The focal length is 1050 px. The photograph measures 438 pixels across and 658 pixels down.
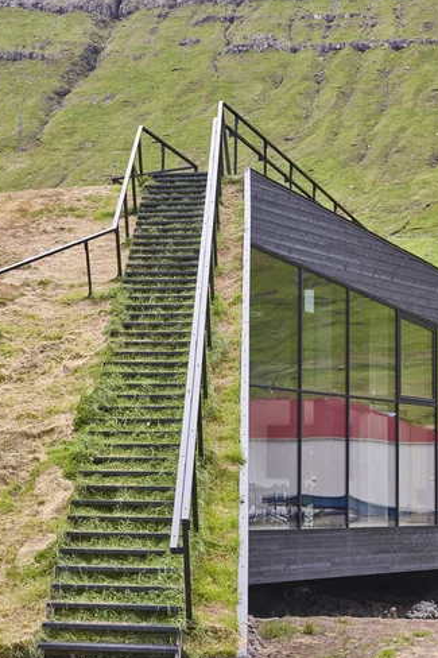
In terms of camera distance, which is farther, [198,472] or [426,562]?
[426,562]

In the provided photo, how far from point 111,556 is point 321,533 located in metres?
4.58

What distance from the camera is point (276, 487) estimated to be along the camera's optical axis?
1313 cm

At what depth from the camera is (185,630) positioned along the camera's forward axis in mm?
8593

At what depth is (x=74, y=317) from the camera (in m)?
14.7

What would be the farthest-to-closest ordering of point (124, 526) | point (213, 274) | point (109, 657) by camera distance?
point (213, 274), point (124, 526), point (109, 657)

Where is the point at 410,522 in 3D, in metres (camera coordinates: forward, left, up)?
(15.63, -2.85, -2.88)

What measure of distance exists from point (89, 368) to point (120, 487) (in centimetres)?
269

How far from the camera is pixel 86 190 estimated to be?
70.3ft

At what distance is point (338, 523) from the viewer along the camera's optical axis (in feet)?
45.9

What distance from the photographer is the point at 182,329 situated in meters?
13.4

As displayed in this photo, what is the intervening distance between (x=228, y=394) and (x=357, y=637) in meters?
3.13

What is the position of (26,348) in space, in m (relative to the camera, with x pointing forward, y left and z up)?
(13.90, 2.55, -0.26)

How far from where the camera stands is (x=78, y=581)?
30.5 ft

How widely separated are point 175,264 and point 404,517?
5.03 metres

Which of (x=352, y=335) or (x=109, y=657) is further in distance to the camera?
(x=352, y=335)

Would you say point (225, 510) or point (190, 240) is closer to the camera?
point (225, 510)

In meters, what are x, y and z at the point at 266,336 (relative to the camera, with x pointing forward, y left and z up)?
(13.58, -0.61, -0.10)

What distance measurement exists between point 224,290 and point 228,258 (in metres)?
0.89

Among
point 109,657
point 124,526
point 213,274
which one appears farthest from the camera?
point 213,274

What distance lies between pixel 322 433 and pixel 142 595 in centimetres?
535

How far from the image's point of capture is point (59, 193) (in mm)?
21460

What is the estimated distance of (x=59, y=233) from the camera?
61.5 feet
